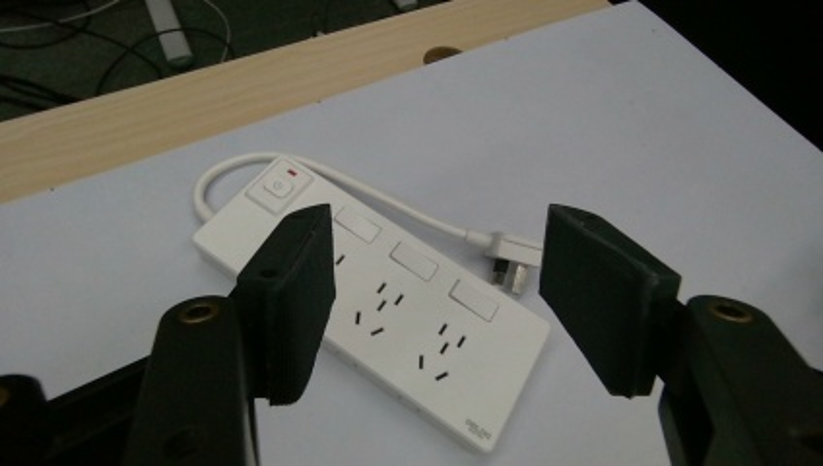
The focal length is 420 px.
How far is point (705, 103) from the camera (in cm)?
40.0
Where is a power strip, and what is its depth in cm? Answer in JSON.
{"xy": [435, 334], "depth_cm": 24.4}
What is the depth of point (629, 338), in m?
0.08
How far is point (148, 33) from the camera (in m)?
1.29
